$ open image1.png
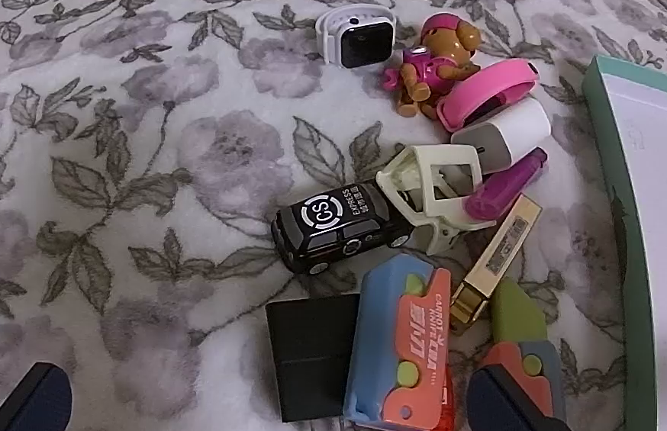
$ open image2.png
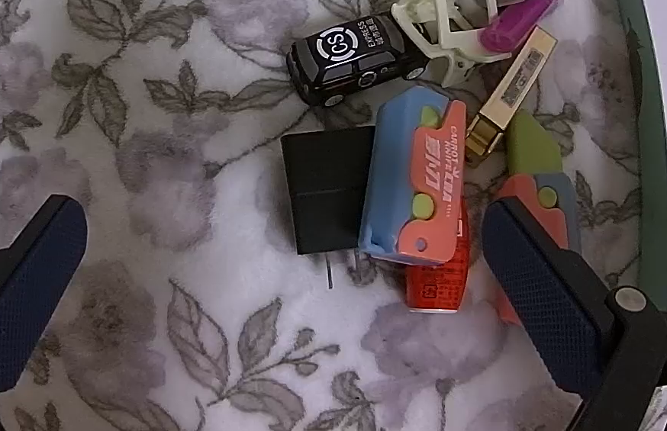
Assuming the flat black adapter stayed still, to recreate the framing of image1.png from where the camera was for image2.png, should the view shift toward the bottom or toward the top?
toward the top
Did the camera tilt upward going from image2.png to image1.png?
yes
